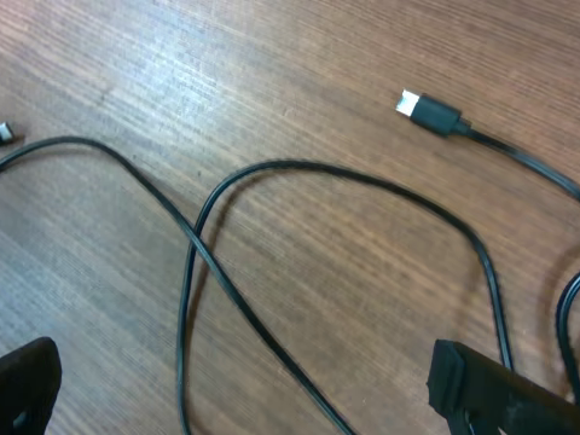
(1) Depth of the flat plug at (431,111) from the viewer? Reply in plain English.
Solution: I'd estimate 15.1 centimetres.
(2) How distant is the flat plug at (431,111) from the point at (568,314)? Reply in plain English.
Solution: Estimated: 8.5 centimetres.
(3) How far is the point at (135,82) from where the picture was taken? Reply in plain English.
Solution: Its depth is about 18.1 centimetres.
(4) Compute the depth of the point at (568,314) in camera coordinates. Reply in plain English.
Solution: Close to 14.5 centimetres.
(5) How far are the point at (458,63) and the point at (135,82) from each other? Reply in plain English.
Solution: Around 14.1 centimetres.
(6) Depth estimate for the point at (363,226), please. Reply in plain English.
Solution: 15.9 centimetres from the camera.
